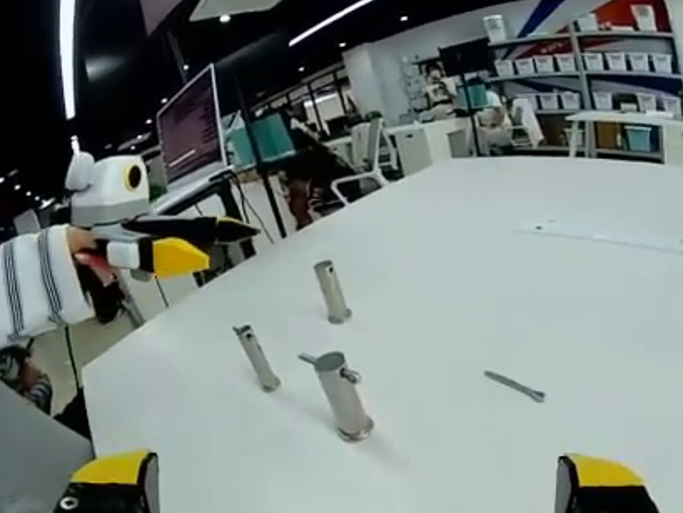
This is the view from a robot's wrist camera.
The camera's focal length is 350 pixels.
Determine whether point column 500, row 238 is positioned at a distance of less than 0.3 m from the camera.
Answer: No.
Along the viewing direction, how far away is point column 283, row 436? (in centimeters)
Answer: 23 cm.
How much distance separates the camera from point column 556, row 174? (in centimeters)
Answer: 69 cm.
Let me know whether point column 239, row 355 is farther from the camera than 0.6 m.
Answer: No.
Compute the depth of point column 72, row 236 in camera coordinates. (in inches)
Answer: 10 in.
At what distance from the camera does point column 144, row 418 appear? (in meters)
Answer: 0.29 m.
